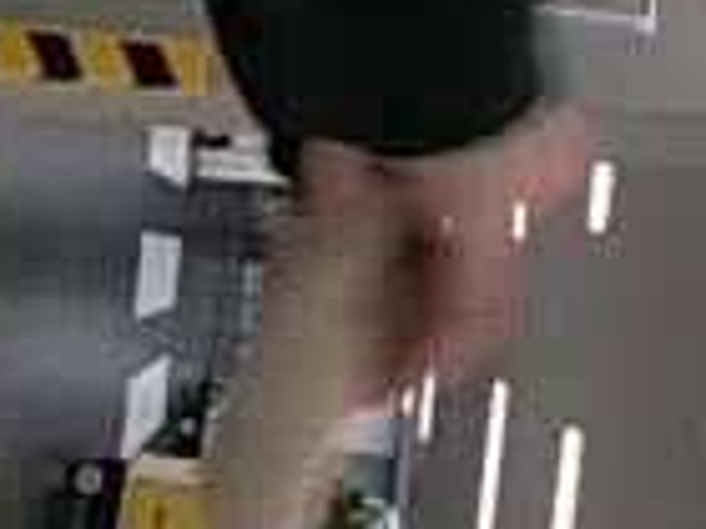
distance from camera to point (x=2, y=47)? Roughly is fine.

2.1 meters or so.

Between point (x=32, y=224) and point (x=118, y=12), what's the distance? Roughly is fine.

It's about 2.1 meters.

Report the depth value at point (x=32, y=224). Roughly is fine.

Somewhere near 4.0 meters.

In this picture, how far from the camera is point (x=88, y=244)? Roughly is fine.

Looks like 5.1 meters.

